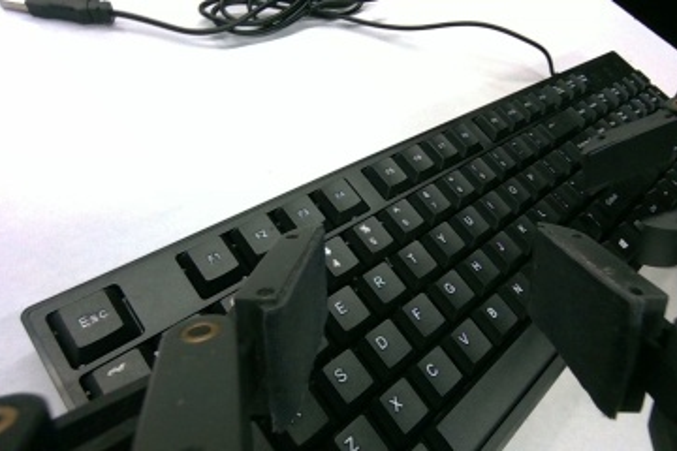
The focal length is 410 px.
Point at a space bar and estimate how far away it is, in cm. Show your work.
Pixel: (465, 429)
Endpoints: (482, 379), (511, 406)
Apparent size = √((511 − 482)² + (406 − 379)²) = 40 px
Physical size ≈ 1.5 cm
Depth = focal length × physical size ÷ apparent size = 410 × 1.5 ÷ 40 = 15.4 cm
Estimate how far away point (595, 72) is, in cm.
32.6
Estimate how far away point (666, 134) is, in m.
0.172
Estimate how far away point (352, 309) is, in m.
0.149
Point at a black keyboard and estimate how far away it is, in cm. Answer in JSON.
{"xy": [439, 365], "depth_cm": 14.9}
